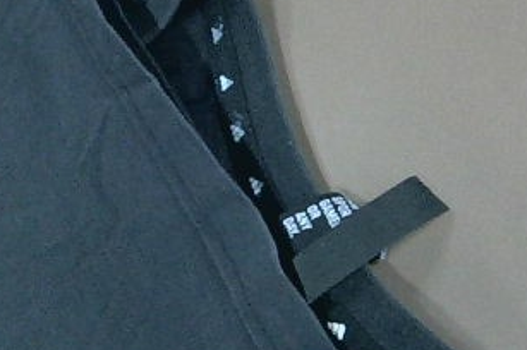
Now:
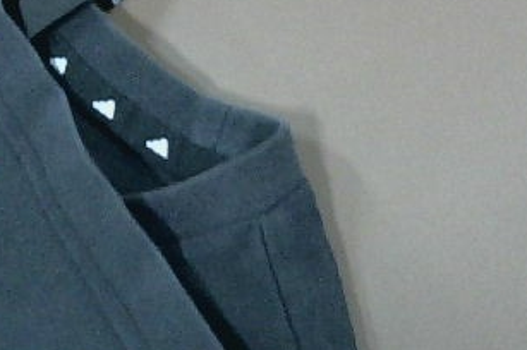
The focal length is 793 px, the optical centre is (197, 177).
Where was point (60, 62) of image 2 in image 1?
[339, 328]
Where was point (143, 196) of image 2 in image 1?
out of view
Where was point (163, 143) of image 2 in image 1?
out of view
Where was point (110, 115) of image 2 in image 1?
out of view
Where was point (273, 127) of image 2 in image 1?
out of view
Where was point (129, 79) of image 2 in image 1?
out of view
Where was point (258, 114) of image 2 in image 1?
out of view
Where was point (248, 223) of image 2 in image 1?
out of view
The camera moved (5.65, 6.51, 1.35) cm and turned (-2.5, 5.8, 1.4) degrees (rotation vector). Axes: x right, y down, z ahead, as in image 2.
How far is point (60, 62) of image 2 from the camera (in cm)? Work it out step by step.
Same point in image 1: (339, 328)
Lens distortion: small
Corrected for the turn = (339, 328) rotated by (2.5, -5.8, -1.4) degrees = (260, 288)
Shift in y = 288 − 62 = 226 px
Pixels from centre = 288 − 177 = 111 px
Depth = (focal length × move down − pixels from centre × move ahead) ÷ shift = (793 × 6.51 − 111 × 1.35) ÷ 226 = (5162.43 − 149.85) ÷ 226 = 5012.58 ÷ 226 = 22.2 cm
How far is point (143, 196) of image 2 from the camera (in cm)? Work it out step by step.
Same point in image 1: out of view, so can't triangulate
Estimated depth ≈ 20.5 cm
